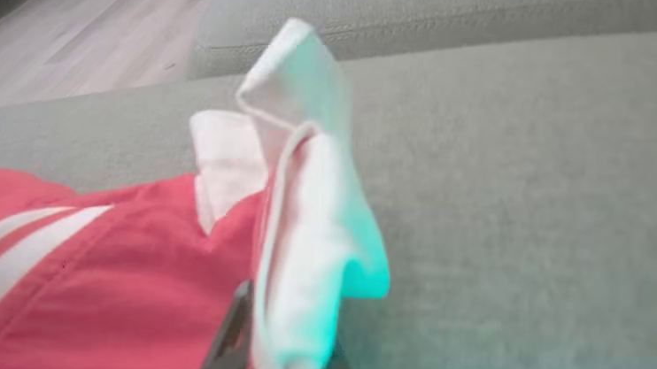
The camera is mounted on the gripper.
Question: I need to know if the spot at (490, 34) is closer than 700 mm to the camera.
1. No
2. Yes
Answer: 2. Yes

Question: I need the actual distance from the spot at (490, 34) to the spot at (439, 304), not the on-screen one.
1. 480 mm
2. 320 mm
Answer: 2. 320 mm

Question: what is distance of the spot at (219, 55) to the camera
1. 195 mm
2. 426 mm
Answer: 2. 426 mm

